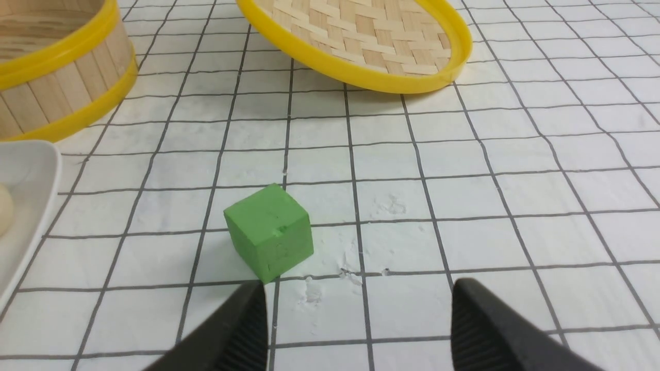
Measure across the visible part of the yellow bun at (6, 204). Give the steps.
True size: about 2.6 cm
Opposite edges: (6, 188), (6, 230)
Apparent size = 230 - 188 = 42 px
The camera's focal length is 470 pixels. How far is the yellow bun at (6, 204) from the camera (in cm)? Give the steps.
Depth = focal length * true size / apparent size = 470 * 2.6 / 42 = 29.1 cm
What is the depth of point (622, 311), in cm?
24.5
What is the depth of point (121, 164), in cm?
34.2
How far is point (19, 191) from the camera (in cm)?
30.7
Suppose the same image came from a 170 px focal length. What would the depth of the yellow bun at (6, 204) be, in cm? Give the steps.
Depth = focal length * true size / apparent size = 170 * 2.6 / 42 = 10.5 cm
